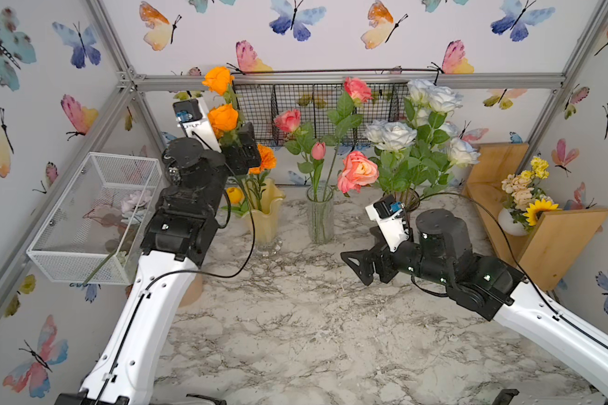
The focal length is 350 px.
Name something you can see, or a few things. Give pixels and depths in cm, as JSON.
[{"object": "orange rose", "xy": [219, 80], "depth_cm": 82.8}, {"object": "pink rose pile top", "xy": [358, 170], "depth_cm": 66.6}, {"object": "white rose", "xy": [375, 130], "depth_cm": 81.3}, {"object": "white rose", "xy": [398, 168], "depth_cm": 83.8}, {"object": "pink rose lower small", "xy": [318, 150], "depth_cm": 87.3}, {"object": "clear ribbed glass vase", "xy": [320, 199], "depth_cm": 99.0}]
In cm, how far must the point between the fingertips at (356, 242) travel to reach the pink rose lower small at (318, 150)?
29.4
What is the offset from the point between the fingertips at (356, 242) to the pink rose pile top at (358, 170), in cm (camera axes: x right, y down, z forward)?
0.2, -14.0, -2.8
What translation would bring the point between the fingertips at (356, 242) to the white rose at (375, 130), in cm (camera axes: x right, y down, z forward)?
5.4, -25.4, 12.0
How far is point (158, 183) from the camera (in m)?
0.446
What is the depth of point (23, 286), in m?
0.657
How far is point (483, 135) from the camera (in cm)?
110.8
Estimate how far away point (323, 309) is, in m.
0.946
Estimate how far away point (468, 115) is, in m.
1.071
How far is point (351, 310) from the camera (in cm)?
94.1
